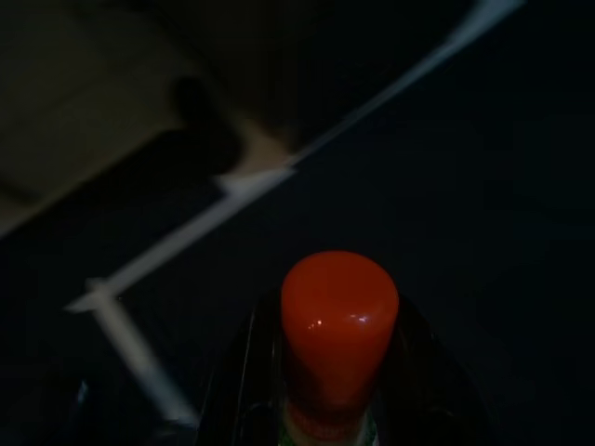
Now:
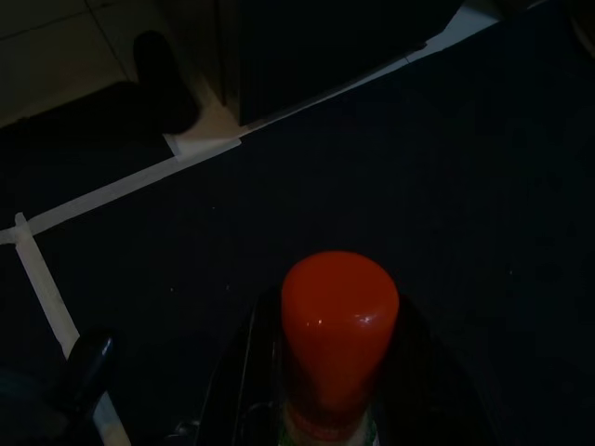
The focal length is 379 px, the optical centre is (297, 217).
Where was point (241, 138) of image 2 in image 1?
[294, 167]
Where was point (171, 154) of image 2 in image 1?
[224, 195]
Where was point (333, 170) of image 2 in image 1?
[392, 182]
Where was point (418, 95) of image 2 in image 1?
[466, 89]
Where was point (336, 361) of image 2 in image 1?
on the gripper
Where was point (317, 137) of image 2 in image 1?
[369, 152]
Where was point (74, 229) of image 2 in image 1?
[144, 284]
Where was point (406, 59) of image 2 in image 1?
[445, 55]
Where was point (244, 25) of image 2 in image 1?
[296, 52]
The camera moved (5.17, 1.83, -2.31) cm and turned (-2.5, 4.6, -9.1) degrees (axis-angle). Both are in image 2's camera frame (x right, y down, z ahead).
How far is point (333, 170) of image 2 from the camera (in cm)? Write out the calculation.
Match in image 1: (392, 182)
Lens distortion: small
Without the rotation = (392, 182) rotated by (2.5, -4.6, 9.1) degrees = (366, 179)
Shift in x = 366 - 333 = 33 px
Pixels from centre = 366 - 297 = 69 px
Depth = (focal length × move right - pixels from centre × move ahead) / shift = (379 × 5.17 - 69 × (-2.31)) / 33 = (1959.43 - (-159.39)) / 33 = 2118.82 / 33 = 64.2 cm
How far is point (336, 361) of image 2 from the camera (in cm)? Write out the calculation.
Match in image 1: it moves with the camera, so can't triangulate
Estimated depth ≈ 7.3 cm
